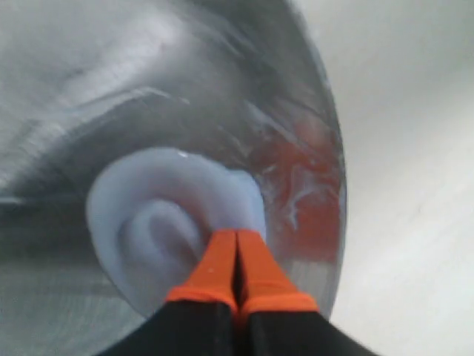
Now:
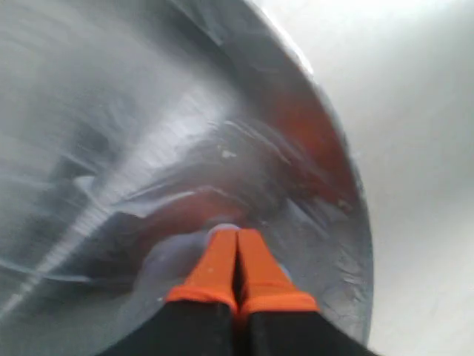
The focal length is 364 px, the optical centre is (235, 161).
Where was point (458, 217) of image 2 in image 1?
[435, 111]
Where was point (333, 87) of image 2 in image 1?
out of view
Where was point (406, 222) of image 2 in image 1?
[379, 120]
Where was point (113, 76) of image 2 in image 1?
out of view
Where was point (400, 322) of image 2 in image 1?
[377, 226]
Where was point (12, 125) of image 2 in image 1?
out of view
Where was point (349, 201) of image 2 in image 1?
[314, 98]
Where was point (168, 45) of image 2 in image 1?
out of view
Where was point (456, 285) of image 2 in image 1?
[435, 184]
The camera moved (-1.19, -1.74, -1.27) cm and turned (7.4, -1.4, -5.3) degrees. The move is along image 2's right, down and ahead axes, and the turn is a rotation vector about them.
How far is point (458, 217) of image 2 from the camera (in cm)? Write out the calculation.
Same point in image 1: (435, 111)
Lens distortion: small
Corrected for the turn = (435, 111) rotated by (-7.4, 1.4, 5.3) degrees = (447, 177)
Shift in y = 177 - 217 = -40 px
Pixels from centre = 177 - 161 = 16 px
Depth = (focal length * move down - pixels from centre * move ahead) / shift = (364 * (-1.74) - 16 * (-1.27)) / (-40) = (-633.36 - (-20.32)) / (-40) = -613.04 / (-40) = 15.3 cm
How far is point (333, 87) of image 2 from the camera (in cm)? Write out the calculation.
Same point in image 1: out of view, so can't triangulate
Depth by eye: about 12.9 cm
